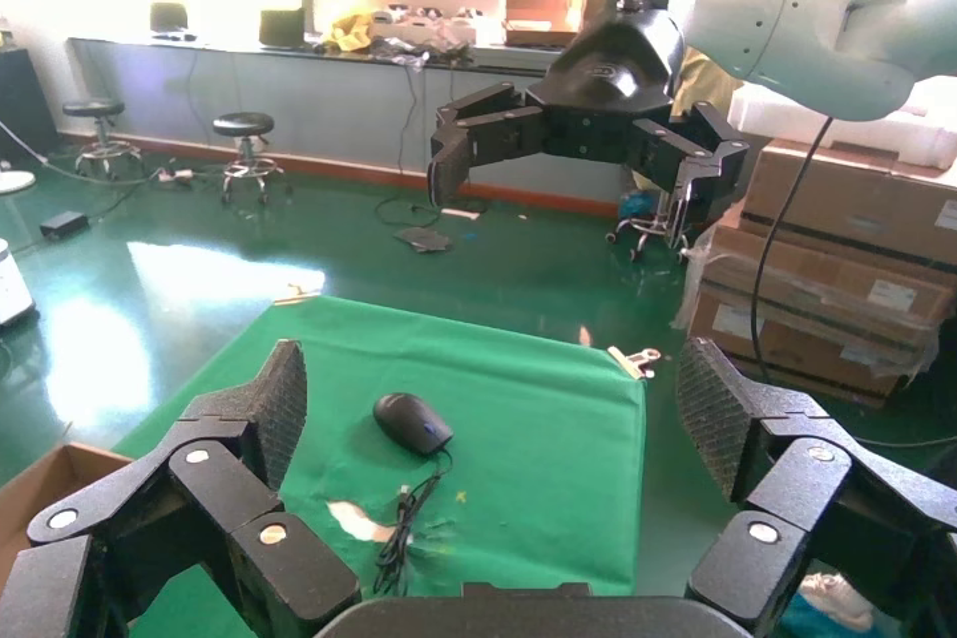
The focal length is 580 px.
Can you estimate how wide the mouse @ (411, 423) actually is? about 60 mm
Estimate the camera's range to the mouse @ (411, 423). about 691 mm
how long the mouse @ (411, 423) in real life about 96 mm
